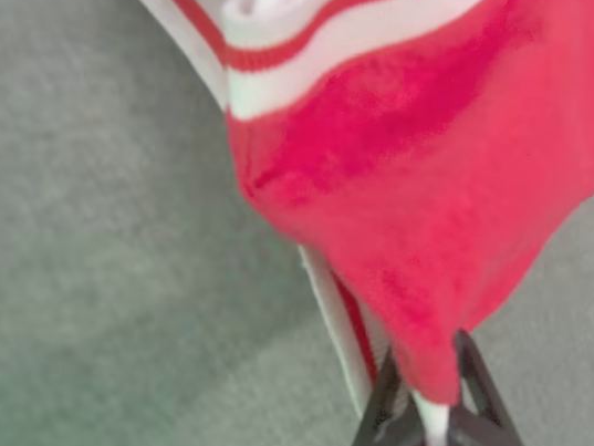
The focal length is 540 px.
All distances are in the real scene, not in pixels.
distance from point (29, 122) to point (522, 299) is roughly 15.0 centimetres
With point (10, 426) set to zero depth, point (522, 299) sits at 5.2 centimetres.
The direct distance between point (71, 52) and point (274, 303) works out to 7.5 centimetres.
